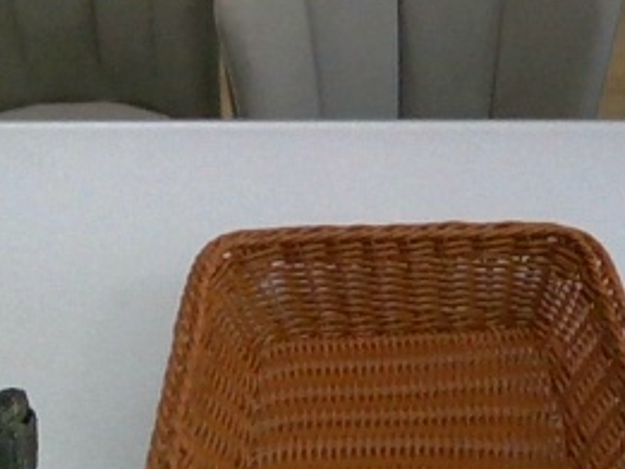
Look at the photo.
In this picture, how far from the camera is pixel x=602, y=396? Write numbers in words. Forty-nine centimetres.
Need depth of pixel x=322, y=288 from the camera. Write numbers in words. Fifty-nine centimetres.
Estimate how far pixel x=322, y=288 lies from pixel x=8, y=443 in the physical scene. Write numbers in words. Fifty centimetres.
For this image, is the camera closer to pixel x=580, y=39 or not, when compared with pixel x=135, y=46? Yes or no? Yes.
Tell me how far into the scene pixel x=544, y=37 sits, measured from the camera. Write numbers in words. One hundred eight centimetres.
